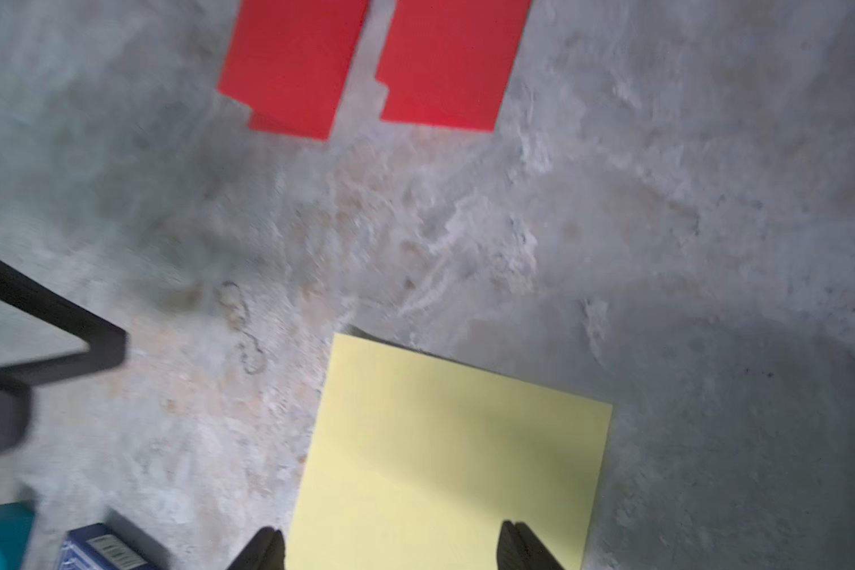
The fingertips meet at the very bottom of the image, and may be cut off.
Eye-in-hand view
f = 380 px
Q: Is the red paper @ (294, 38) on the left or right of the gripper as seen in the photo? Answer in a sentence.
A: Relative to my fingers, the red paper @ (294, 38) is on my left.
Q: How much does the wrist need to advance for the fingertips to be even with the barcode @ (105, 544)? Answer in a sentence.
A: The fingertips would draw level with the barcode @ (105, 544) after a forward move of 7.1 centimeters.
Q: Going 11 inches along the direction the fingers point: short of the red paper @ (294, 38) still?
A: no
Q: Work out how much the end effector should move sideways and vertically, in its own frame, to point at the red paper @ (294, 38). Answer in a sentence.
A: Aligning the claw with the red paper @ (294, 38) in the tool frame takes 5.2 centimeters to the left and 13.0 centimeters up.
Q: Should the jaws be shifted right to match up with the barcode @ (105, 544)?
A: no
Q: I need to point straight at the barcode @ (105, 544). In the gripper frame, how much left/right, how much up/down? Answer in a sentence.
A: To center the barcode @ (105, 544) on the tool axis, the gripper moves 15.0 centimeters to the left and 9.5 centimeters down.
